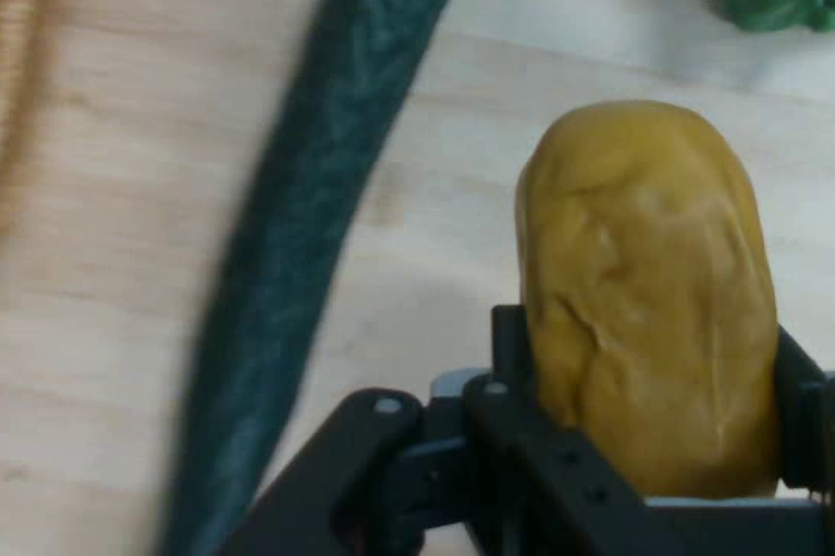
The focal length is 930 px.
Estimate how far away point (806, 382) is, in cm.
14.6
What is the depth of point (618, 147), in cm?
16.0
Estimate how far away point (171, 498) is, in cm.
27.7
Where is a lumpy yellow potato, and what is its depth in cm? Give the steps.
Location: (650, 298)
Opposite edges: (527, 311), (772, 292)
Size in pixels = √((772 - 527)² + (311 - 292)²) = 246 px
True size ≈ 4.1 cm
Depth = focal length · true size / size in pixels = 930 · 4.1 / 246 = 15.5 cm
